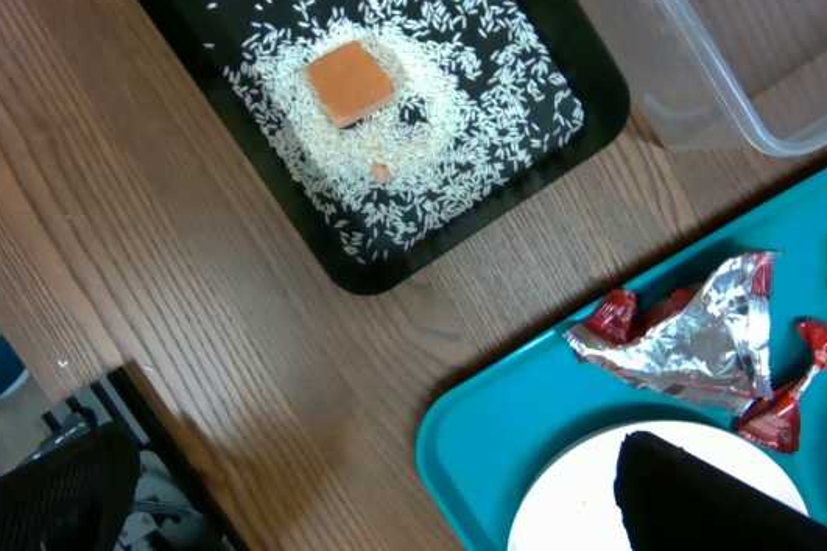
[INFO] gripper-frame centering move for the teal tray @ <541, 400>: Right 10.5 cm, down 14.5 cm.
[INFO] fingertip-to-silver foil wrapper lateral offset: Right 18.5 cm.
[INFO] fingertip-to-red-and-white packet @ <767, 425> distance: 32.1 cm.
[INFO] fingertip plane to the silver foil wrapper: 17.0 cm.
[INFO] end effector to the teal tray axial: 18.5 cm.
